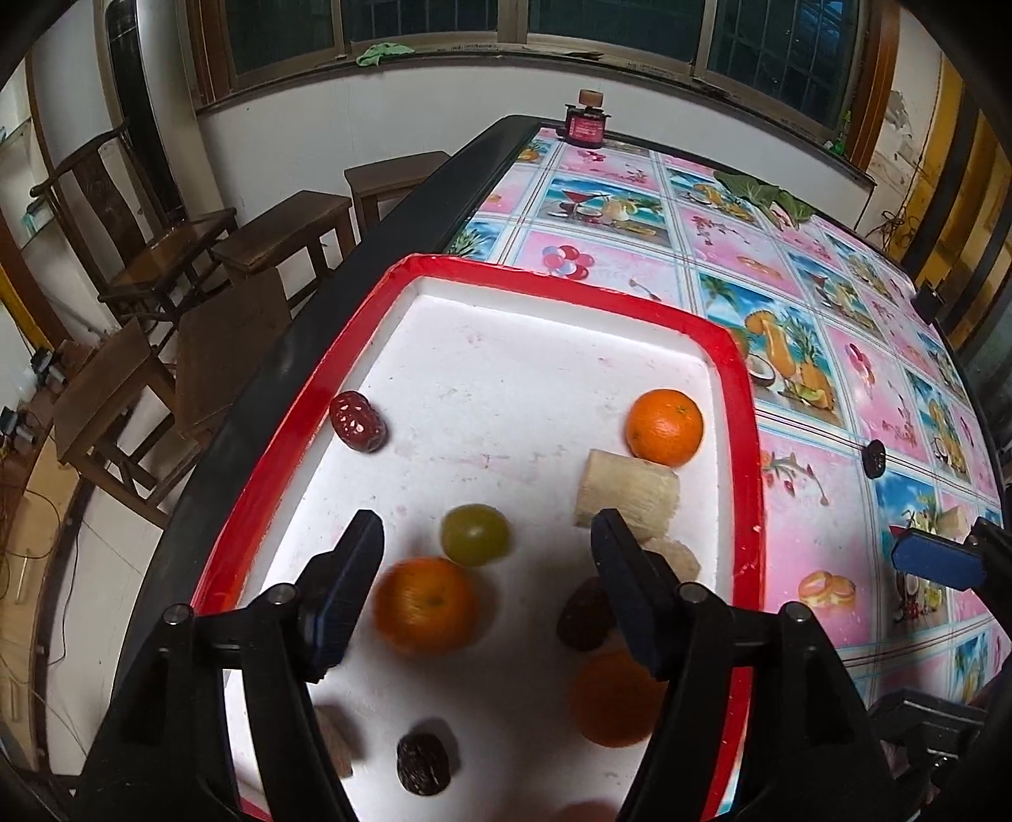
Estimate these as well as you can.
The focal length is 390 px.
(1) Which side of centre would the orange located at (665, 420) appear on in a copy of this photo wrongly mirrored left-to-right once, right or left?
(1) left
(2) right
Solution: (1)
(2) Suppose a fan blew on the orange located at (665, 420) from the side that faces the centre of the picture. Which way would it get pushed, left or right?
(1) right
(2) left
Solution: (1)
